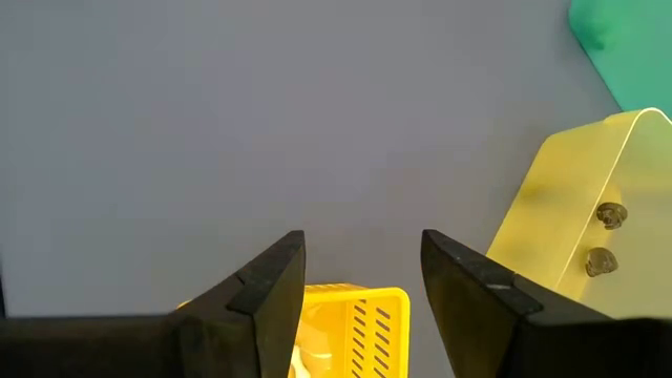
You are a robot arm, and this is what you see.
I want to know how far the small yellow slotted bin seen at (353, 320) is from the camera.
Somewhere near 0.219 m.
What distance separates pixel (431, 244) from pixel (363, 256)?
My estimate is 0.136 m.
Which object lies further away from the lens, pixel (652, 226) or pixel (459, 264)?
Looks like pixel (652, 226).
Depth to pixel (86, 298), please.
I'd estimate 0.184 m.
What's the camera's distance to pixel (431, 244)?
Its depth is about 0.096 m.
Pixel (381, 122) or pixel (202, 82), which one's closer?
Pixel (202, 82) sits closer.
